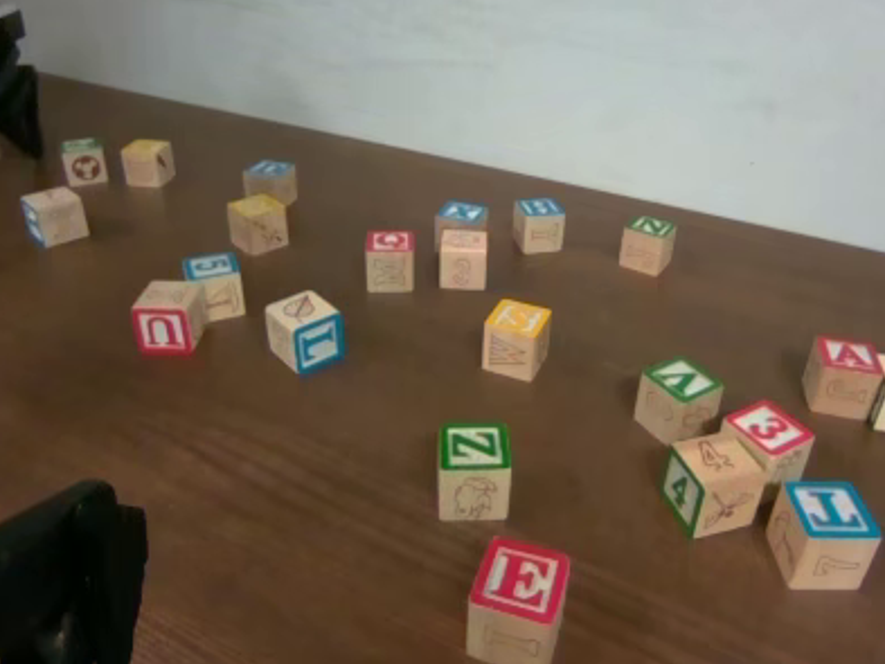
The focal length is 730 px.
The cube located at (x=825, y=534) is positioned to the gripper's right.
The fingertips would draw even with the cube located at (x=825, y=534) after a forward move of 14 cm.
